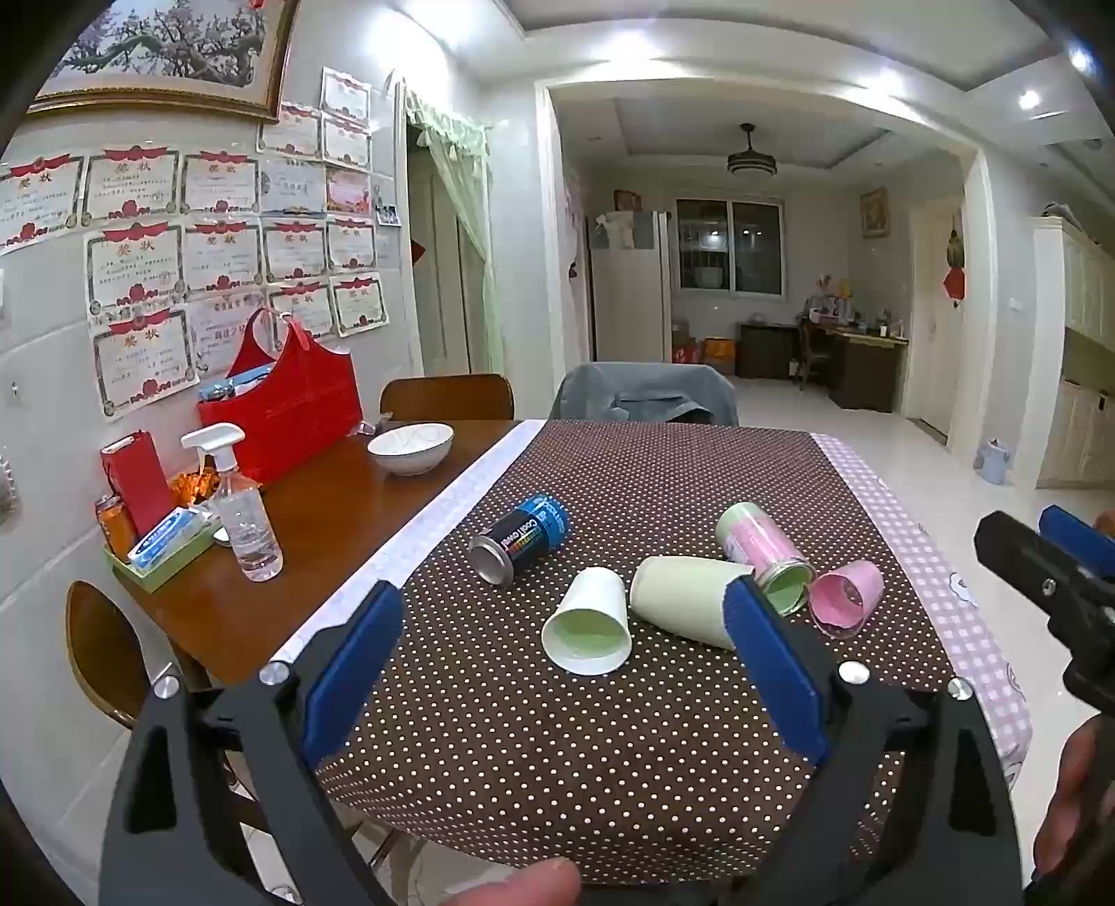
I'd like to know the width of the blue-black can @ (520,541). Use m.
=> 0.058m, roughly.
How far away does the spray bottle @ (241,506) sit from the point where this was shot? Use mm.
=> Approximately 442mm.
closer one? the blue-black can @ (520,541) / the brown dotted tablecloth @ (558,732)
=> The brown dotted tablecloth.
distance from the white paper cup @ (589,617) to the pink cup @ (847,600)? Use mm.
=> Approximately 251mm.
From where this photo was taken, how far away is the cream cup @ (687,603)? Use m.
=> About 0.340m from the camera.
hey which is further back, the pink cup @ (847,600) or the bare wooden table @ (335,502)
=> That would be the bare wooden table.
